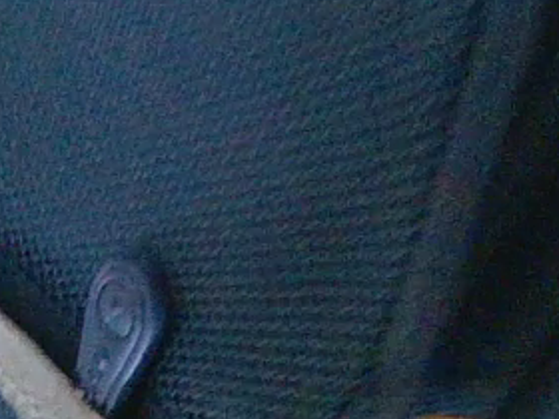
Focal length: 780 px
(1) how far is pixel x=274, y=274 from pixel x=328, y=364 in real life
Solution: 0.5 inches
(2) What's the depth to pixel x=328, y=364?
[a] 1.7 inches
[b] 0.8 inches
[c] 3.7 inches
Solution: c
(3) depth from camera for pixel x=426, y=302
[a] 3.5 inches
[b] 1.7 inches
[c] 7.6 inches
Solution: a
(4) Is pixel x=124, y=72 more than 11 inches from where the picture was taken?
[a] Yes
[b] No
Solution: b
